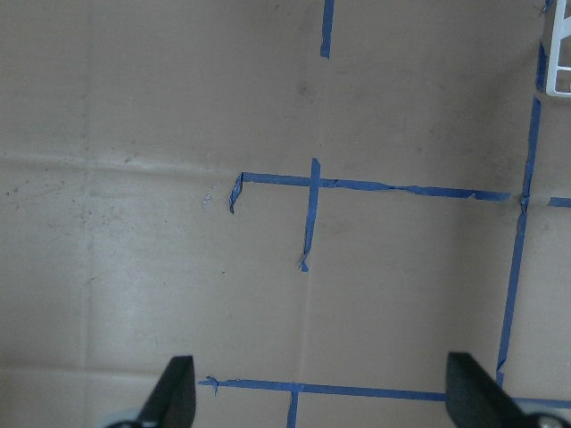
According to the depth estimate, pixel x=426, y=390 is 0.493 m from the camera.
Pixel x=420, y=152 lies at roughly 0.462 m from the camera.
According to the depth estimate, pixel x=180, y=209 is 0.465 m from the camera.
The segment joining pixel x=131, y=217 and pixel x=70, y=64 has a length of 0.176 m.
